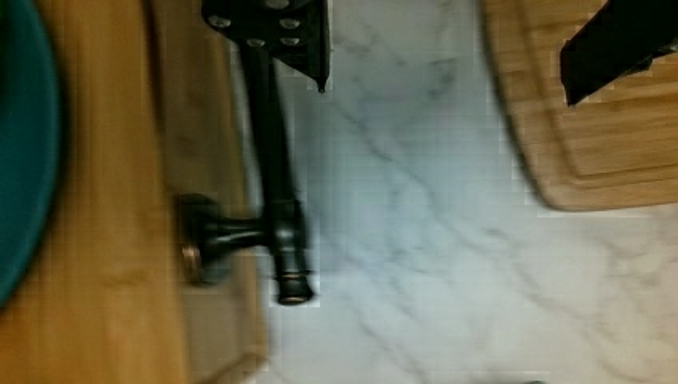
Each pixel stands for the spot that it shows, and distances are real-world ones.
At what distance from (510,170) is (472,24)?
0.110 m

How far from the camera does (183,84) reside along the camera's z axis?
0.975ft

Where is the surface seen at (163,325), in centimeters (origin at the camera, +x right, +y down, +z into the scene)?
(-8.6, 6.6, 23.5)

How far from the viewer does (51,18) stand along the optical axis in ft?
0.853

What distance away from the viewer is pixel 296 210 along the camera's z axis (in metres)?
0.274

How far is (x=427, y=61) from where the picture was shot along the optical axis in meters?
0.364

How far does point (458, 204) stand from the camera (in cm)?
35.1

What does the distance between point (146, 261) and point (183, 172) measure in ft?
0.192

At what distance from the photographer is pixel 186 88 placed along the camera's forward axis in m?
0.300

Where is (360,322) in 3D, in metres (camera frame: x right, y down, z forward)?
(0.010, 0.097, 0.352)

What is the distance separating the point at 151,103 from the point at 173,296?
96 millimetres

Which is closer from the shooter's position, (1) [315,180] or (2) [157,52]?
(2) [157,52]

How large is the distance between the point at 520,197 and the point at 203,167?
0.214m

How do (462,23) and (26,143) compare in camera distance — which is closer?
(26,143)

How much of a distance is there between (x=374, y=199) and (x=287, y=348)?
125 mm

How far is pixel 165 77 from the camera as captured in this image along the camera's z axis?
27.3cm

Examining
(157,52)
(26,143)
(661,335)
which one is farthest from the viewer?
(661,335)

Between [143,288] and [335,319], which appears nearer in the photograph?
[143,288]

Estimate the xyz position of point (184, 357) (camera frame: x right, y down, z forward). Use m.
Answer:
(-0.076, 0.080, 0.233)

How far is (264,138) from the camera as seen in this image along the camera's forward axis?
281mm

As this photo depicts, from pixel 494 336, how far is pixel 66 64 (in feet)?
1.010

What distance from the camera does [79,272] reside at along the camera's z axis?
242 mm

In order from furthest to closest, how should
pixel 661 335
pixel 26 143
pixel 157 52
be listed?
pixel 661 335, pixel 157 52, pixel 26 143
